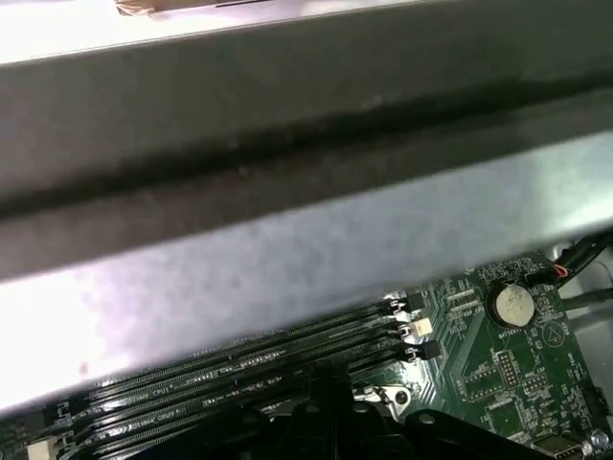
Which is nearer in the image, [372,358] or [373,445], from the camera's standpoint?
[373,445]

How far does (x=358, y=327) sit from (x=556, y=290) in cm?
10.7

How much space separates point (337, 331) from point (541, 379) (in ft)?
0.338

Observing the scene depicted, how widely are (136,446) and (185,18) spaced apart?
8.44 inches

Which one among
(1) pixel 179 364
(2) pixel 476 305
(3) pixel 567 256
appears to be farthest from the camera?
(3) pixel 567 256

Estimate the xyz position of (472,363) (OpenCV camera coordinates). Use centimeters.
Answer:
(7.9, 6.1, 17.6)

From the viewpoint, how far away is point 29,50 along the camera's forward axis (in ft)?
0.639

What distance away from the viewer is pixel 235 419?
0.331 ft

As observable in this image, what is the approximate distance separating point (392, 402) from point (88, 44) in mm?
235

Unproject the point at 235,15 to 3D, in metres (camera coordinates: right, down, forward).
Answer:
(-0.040, -0.126, 0.217)

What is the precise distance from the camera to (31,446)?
0.130 metres

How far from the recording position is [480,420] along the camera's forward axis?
0.565 ft

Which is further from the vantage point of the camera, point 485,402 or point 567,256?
point 567,256

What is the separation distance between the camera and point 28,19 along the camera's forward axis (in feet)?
0.649

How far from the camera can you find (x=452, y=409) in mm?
171

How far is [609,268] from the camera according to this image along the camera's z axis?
0.705 ft

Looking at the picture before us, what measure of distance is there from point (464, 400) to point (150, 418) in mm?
136

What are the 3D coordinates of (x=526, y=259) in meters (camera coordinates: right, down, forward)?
(0.112, 0.013, 0.191)

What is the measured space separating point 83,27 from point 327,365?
21.4 cm

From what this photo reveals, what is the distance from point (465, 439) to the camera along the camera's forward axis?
89mm

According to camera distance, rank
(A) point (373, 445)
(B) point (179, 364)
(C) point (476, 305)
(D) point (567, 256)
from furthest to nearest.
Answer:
(D) point (567, 256) → (C) point (476, 305) → (B) point (179, 364) → (A) point (373, 445)

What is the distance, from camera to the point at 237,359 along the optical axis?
16.0cm

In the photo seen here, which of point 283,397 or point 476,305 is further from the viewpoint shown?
point 476,305
